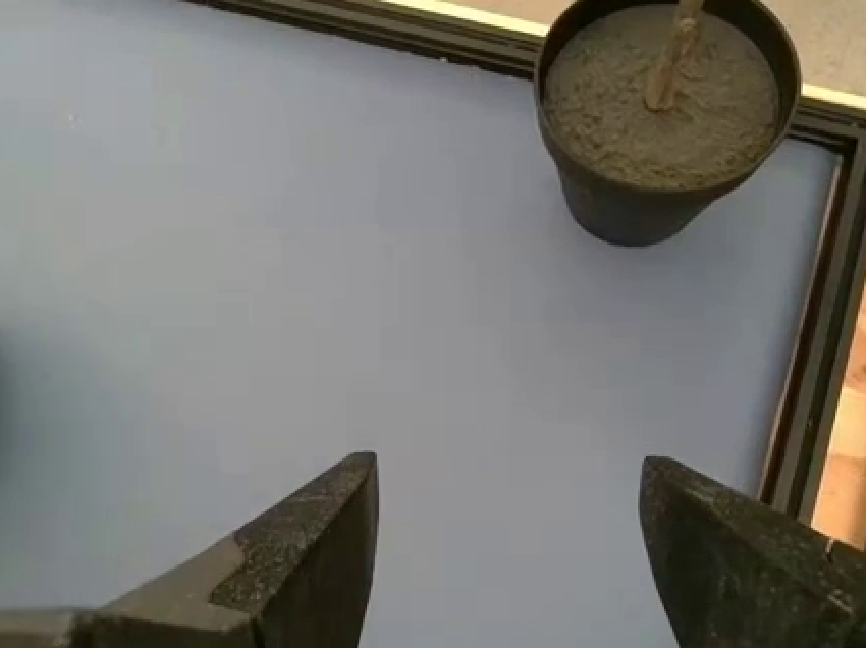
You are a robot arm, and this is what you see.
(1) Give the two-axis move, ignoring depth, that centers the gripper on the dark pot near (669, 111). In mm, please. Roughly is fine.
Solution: 93 mm right, 61 mm up
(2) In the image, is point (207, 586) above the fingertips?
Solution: no
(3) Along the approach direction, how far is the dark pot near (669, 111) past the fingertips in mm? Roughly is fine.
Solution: 244 mm
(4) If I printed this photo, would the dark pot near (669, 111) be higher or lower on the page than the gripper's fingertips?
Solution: higher
